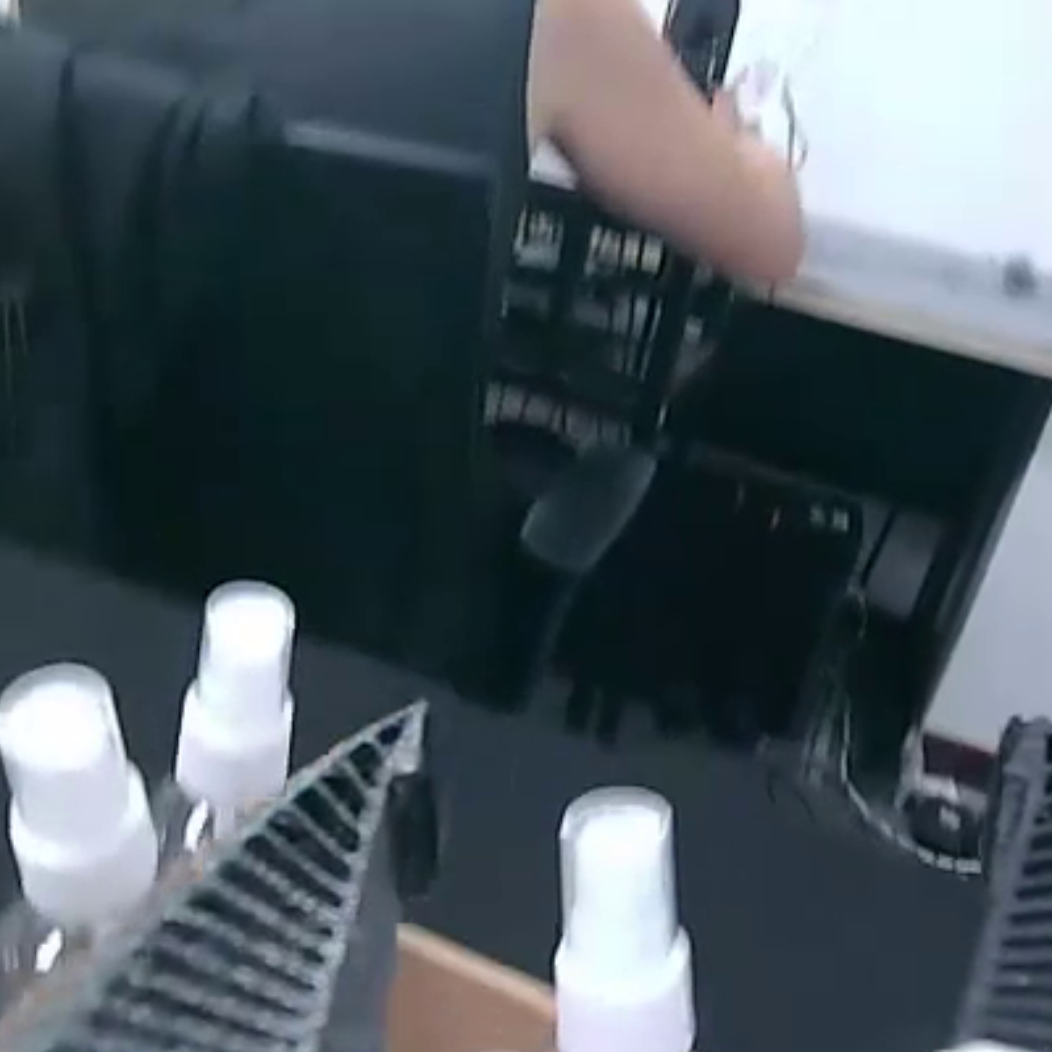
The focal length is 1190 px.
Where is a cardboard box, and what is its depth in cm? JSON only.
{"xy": [461, 1005], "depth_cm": 28.0}
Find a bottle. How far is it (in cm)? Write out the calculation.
Pixel: (624, 953)
Opposite edges: (555, 988), (691, 979)
Size in pixels = sqrt((691 - 555)^2 + (988 - 979)^2) = 136 px
Physical size: about 2.2 cm
Depth = focal length * physical size / size in pixels = 1190 * 2.2 / 136 = 19.2 cm
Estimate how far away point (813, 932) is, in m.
0.377
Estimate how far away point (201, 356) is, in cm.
65.2
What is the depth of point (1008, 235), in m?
1.347
